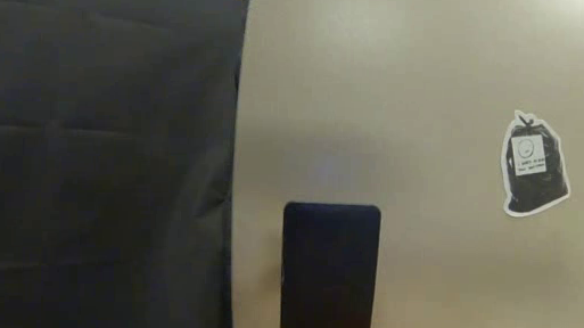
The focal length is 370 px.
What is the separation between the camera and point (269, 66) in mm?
166

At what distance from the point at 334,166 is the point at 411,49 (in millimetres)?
73

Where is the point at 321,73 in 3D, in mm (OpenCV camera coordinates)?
(13, -47, 162)

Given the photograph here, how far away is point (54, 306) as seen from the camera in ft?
1.385

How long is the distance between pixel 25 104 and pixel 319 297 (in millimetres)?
559

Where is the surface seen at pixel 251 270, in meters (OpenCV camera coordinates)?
(-0.019, 0.053, 0.153)

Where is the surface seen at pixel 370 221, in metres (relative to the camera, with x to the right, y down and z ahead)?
(0.026, 0.021, 0.115)

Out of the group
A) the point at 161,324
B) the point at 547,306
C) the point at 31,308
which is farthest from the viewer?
the point at 161,324

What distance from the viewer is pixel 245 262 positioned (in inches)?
6.09

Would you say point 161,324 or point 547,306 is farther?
point 161,324

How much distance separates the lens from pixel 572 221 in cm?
13.0

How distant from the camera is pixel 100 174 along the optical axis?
0.518 m

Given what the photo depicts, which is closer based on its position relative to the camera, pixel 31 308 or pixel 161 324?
pixel 31 308

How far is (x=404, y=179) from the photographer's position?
149 mm

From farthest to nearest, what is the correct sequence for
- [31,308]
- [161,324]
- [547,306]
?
[161,324] → [31,308] → [547,306]

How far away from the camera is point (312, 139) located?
6.24 inches

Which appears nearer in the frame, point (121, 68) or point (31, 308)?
point (31, 308)

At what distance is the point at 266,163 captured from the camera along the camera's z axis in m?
0.160

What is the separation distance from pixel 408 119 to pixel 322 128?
0.124 feet

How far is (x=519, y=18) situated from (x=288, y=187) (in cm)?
15.2

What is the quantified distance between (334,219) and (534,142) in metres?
0.104

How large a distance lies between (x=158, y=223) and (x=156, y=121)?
0.195 meters

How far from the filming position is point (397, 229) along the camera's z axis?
0.482ft
